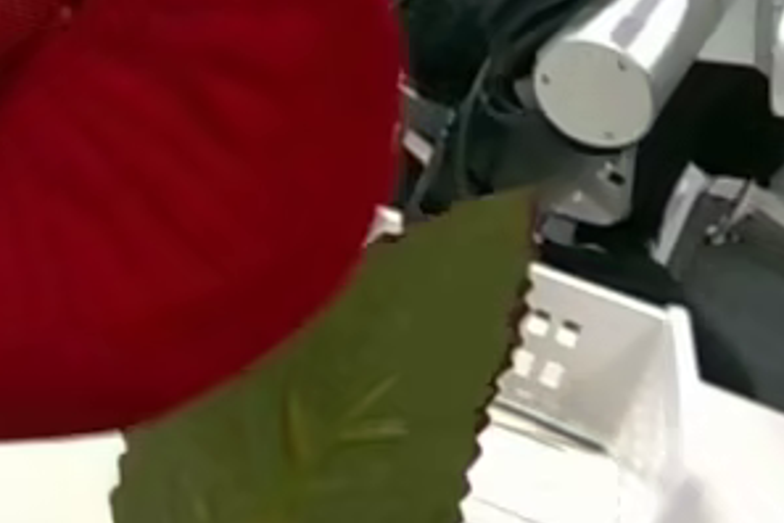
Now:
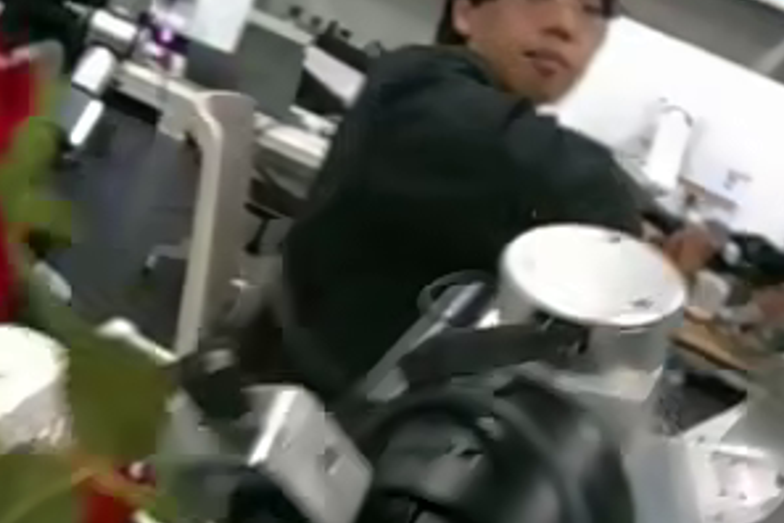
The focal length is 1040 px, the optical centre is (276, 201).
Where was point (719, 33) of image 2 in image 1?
out of view
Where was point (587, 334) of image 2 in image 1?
moved
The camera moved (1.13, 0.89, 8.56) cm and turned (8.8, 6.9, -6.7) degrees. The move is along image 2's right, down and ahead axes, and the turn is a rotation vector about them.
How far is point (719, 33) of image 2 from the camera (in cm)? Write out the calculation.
Same point in image 1: out of view, so can't triangulate
Depth: about 510.9 cm
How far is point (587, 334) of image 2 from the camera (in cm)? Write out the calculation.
Same point in image 1: it moved, so can't triangulate
Depth: about 36.1 cm
